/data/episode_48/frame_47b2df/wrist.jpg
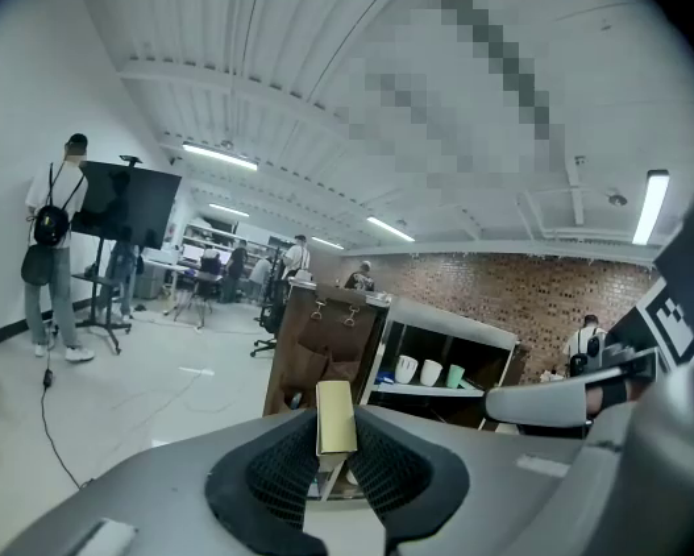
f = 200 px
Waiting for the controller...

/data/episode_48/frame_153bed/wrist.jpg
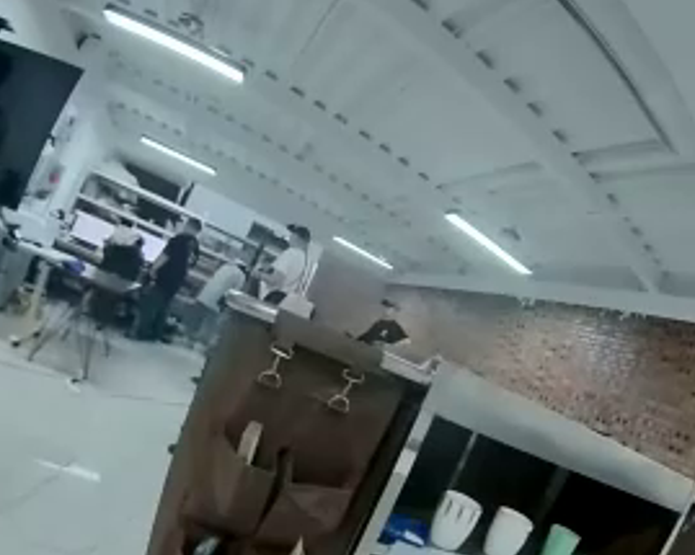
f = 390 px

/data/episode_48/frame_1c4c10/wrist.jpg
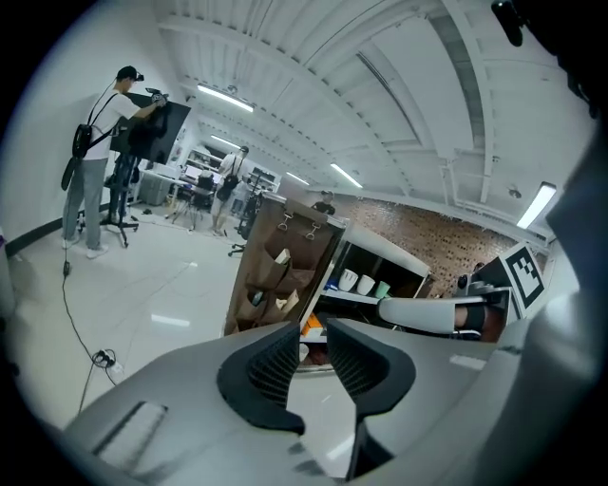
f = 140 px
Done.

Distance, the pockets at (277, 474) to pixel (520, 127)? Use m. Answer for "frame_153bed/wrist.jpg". 2.53
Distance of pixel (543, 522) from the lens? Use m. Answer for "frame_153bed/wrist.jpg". 0.93
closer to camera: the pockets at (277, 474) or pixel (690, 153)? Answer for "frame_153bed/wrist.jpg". pockets at (277, 474)
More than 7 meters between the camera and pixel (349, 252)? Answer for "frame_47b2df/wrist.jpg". No.
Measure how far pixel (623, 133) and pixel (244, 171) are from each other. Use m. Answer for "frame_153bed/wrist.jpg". 4.00
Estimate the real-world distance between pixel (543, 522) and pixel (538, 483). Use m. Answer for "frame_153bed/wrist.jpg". 0.13
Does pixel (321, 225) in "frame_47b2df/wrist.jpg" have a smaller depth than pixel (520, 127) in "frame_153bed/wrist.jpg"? No.
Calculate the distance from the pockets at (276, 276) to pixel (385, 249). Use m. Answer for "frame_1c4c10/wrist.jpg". 0.47
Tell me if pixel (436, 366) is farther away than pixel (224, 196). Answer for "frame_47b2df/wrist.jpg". No.
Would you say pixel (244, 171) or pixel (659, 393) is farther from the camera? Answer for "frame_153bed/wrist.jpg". pixel (244, 171)
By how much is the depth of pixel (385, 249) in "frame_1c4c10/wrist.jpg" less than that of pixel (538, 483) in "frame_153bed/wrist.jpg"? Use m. 0.38
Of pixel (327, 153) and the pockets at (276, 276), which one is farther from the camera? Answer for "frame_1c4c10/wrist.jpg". pixel (327, 153)
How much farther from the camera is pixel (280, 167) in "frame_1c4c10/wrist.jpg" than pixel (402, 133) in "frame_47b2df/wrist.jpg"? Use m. 2.44
